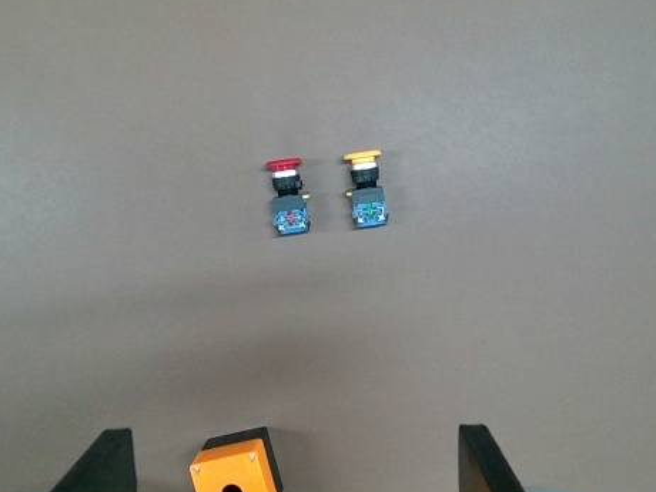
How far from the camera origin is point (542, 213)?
1.888 ft

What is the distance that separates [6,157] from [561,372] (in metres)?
0.649

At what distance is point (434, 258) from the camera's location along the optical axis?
58.7 centimetres

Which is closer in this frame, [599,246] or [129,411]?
[599,246]

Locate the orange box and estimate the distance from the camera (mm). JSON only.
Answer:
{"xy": [236, 481], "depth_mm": 557}

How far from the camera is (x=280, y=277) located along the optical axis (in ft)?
1.968

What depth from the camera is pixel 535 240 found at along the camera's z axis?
0.579 m

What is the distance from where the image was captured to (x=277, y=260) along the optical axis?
0.598 metres

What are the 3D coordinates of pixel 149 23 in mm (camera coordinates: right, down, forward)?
(-191, -237, 582)

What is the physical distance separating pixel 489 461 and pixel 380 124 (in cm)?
48.5

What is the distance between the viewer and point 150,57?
0.585 m

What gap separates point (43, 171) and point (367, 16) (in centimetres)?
38.9

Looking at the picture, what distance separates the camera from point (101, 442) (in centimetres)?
14.2

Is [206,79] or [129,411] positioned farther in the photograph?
[129,411]

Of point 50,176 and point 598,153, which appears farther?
point 50,176

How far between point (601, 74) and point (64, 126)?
571 mm

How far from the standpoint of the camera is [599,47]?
55.5 centimetres

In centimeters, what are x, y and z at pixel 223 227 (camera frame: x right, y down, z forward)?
(-11.3, -2.0, 59.9)
